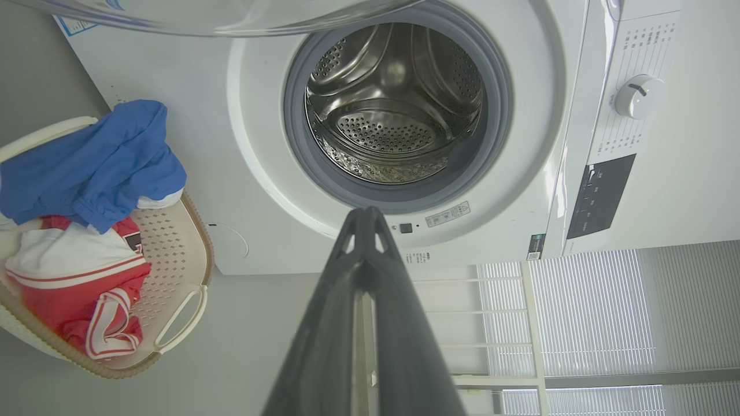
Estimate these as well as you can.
farthest of point (605, 229) and point (590, 268): point (590, 268)
measured depth of point (275, 125): 18.3 inches
camera range to point (425, 221): 21.5 inches
dist point (605, 229) to point (533, 297): 56.3 inches
point (588, 85) z distance from camera: 14.9 inches
distance camera to point (533, 297): 67.5 inches
point (110, 285) camera depth: 14.6 inches
distance between point (275, 125) and point (425, 221): 12.5 inches
